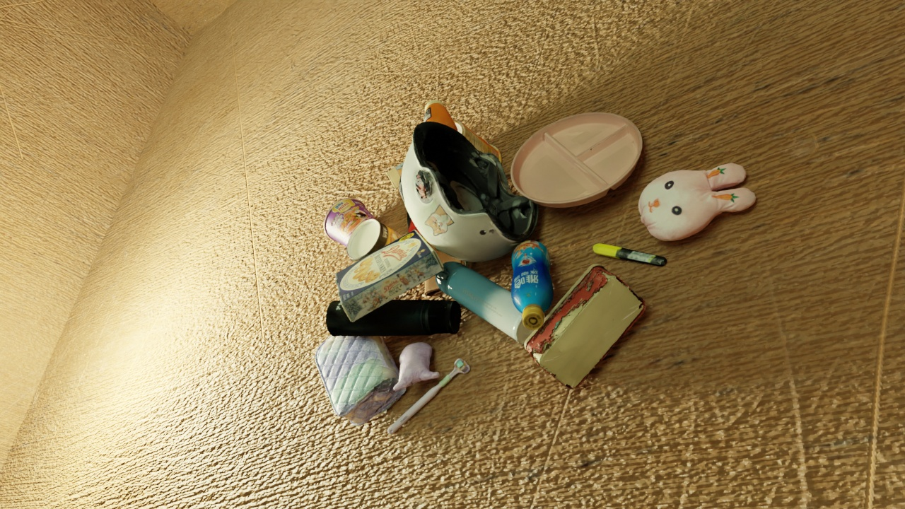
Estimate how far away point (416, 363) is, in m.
1.123
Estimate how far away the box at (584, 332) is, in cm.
92.8
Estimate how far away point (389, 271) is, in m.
1.148
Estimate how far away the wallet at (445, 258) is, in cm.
124.2
